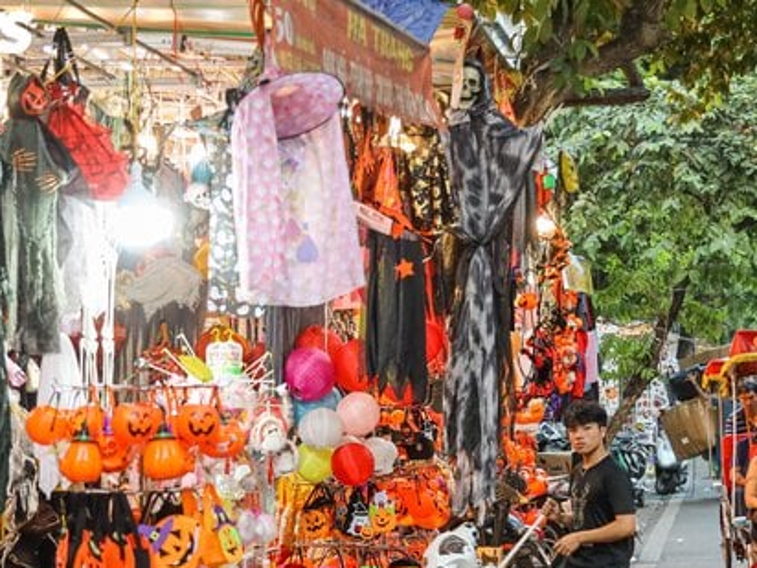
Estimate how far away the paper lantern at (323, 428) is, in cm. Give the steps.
Opposite edges: (297, 428), (343, 428)
Real span ≈ 24.5 cm
Span in the image = 343 − 297 = 46 px
Focal length ≈ 1610 px
Distance = focal length × real span / span in the image = 1610 × 24.5 / 46 = 857.5 cm
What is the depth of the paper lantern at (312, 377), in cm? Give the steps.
Opposite edges: (309, 346), (309, 402)
Real span ≈ 29.4 cm
Span in the image = 402 − 346 = 56 px
Distance = focal length × real span / span in the image = 1610 × 29.4 / 56 = 845.2 cm
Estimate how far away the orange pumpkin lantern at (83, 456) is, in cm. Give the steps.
Opposite edges: (84, 433), (84, 485)
Real span ≈ 20.1 cm
Span in the image = 485 − 433 = 52 px
Distance = focal length × real span / span in the image = 1610 × 20.1 / 52 = 622.3 cm
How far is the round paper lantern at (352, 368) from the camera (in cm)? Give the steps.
Opposite edges: (345, 340), (354, 391)
Real span ≈ 28.2 cm
Span in the image = √((354 − 345)² + (391 − 340)²) = 52 px
Distance = focal length × real span / span in the image = 1610 × 28.2 / 52 = 873.1 cm
